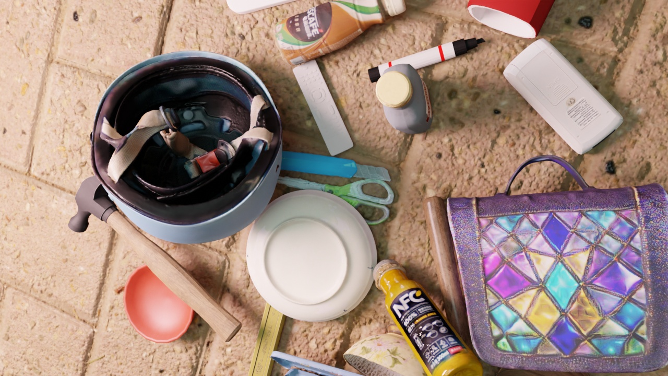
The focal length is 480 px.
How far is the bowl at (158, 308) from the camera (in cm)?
72.6
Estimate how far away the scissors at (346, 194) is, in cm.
65.0
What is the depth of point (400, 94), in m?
0.517
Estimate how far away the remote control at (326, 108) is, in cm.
64.4
